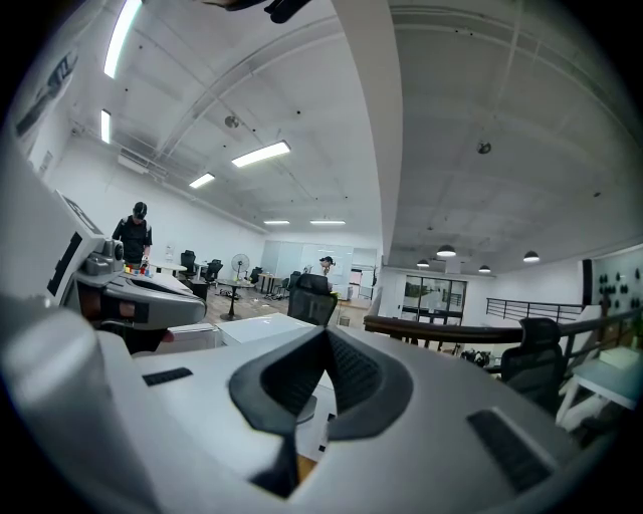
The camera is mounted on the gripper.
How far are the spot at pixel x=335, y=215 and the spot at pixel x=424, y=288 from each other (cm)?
Around 481.0 centimetres
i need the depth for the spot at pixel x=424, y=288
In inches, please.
Around 221.2 inches
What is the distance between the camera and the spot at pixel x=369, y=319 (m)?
Around 0.708 metres
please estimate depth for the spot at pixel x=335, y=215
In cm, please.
Around 579.8 centimetres
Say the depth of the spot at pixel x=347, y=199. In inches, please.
Around 183.2 inches
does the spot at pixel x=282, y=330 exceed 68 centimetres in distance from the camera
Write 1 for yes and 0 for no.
0
